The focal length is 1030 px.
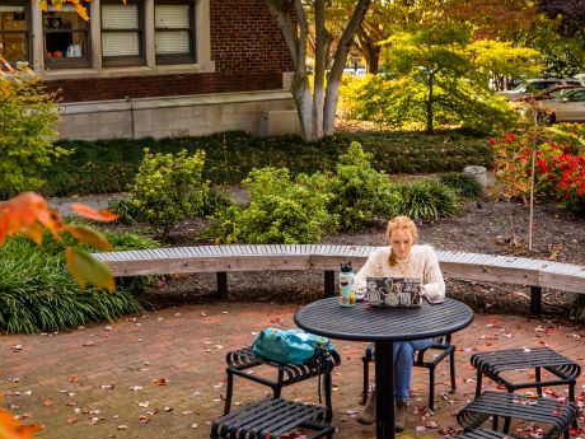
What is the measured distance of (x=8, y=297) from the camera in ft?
29.1

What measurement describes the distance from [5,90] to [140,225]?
427cm

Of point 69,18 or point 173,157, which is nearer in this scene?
point 173,157

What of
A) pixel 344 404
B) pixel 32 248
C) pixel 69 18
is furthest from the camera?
pixel 69 18

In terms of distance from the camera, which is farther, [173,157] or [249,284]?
[173,157]

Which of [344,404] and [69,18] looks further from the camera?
[69,18]

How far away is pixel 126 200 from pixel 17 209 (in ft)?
32.5

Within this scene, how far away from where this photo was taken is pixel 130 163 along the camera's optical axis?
54.2 feet

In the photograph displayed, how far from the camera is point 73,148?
17.0 m

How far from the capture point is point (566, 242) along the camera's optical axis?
443 inches

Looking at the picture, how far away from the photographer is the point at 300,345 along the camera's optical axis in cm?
638

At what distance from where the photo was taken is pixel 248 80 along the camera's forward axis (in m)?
21.0

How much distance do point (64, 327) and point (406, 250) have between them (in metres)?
3.55

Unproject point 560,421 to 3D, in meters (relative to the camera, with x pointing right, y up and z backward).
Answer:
(1.42, -1.07, -5.50)

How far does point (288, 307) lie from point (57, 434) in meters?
3.42

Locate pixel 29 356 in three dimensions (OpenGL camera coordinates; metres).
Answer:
(-2.01, -1.04, -8.06)

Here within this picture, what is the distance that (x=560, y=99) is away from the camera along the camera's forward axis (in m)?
31.0

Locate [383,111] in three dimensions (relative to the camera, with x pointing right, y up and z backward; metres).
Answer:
(2.17, 2.59, -24.48)

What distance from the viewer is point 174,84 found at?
19.8 m

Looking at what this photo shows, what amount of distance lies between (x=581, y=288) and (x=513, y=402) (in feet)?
9.92

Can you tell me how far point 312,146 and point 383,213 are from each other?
7713 mm

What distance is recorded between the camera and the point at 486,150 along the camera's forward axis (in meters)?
19.1

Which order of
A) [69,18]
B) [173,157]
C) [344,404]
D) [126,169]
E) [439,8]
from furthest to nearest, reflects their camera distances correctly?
[439,8]
[69,18]
[126,169]
[173,157]
[344,404]
